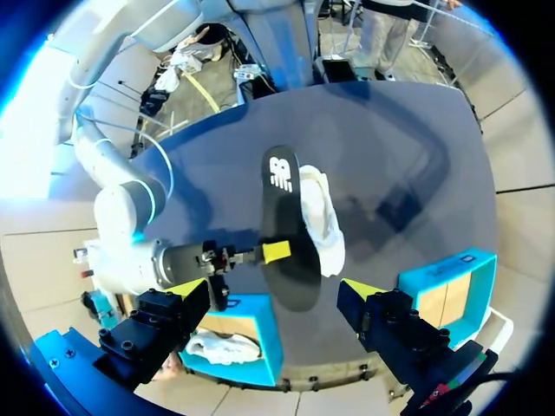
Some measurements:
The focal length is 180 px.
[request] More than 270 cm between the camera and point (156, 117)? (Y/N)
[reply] N
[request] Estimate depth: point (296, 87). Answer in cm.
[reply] 85.1 cm.
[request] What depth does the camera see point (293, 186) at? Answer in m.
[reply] About 0.269 m from the camera.
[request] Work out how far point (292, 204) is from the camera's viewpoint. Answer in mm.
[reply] Point (292, 204) sits about 266 mm away.
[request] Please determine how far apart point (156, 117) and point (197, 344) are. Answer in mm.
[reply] Roughly 2362 mm in a straight line.
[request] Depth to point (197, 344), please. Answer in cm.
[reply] Point (197, 344) sits about 50.3 cm away.
